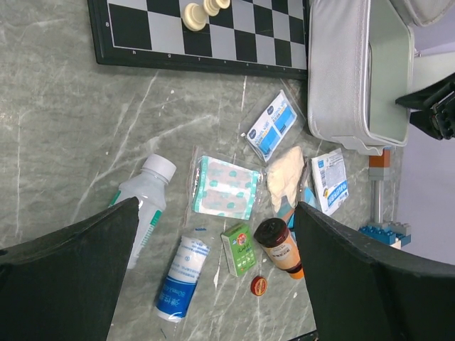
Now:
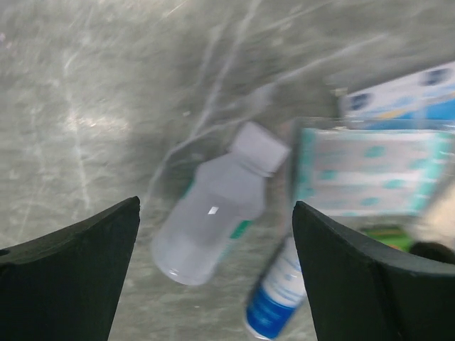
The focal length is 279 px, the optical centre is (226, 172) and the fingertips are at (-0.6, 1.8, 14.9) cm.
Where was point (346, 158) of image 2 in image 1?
[222, 175]
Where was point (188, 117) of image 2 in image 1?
[108, 155]
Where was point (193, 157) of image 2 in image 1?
[110, 183]
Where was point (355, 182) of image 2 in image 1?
[225, 190]
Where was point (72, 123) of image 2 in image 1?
[17, 158]
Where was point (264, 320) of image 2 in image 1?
[173, 301]
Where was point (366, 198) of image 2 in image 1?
[229, 202]
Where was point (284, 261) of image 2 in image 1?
[182, 248]
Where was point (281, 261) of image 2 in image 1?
[180, 249]
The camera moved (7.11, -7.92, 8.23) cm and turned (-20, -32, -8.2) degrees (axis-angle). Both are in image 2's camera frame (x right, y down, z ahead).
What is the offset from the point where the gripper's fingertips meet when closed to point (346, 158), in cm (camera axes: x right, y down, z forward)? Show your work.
Match in image 1: (222, 175)
Lens distortion: small
With the camera's turn undone = (222, 175) rotated by (20, 32, 8.2) degrees = (410, 75)
Disparity in y = 75 − 158 = -83 px
Pixels from centre = 75 − 172 = -97 px
Depth = (focal length × move down − pixels from centre × move ahead) ÷ disparity = (279 × (-7.92) − (-97) × 8.23) ÷ (-83) = (-2209.68 − (-798.31)) ÷ (-83) = -1411.37 ÷ (-83) = 17.0 cm
Right of the camera = (x − centre x) × depth ÷ focal length = (346 − 226) × 17.0 ÷ 279 = 7.3 cm
Down from the camera = (y − centre y) × depth ÷ focal length = (158 − 172) × 17.0 ÷ 279 = -0.9 cm
From the fingertips = (right, down, depth) − fingertips = (7.3, -0.9, 17.0) − (-0.6, 1.8, 14.9) = (7.9, -2.7, 2.1) cm
Would closing now pinch that exact spot? no
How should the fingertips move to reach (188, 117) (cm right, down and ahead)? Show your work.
Match in image 1: (108, 155)
Lens distortion: small
With the camera's turn undone = (108, 155) rotated by (20, 32, 8.2) degrees = (280, 47)
Disparity in x = 280 − 188 = 92 px
Pixels from centre = 280 − 226 = 54 px
Depth = (focal length × move right − pixels from centre × move ahead) ÷ disparity = (279 × 7.11 − 54 × 8.23) ÷ 92 = (1983.69 − 444.42) ÷ 92 = 1539.27 ÷ 92 = 16.7 cm
Right of the camera = (x − centre x) × depth ÷ focal length = (188 − 226) × 16.7 ÷ 279 = -2.3 cm
Down from the camera = (y − centre y) × depth ÷ focal length = (117 − 172) × 16.7 ÷ 279 = -3.3 cm
From the fingertips = (right, down, depth) − fingertips = (-2.3, -3.3, 16.7) − (-0.6, 1.8, 14.9) = (-1.7, -5.1, 1.8) cm
Would closing now pinch that exact spot? no
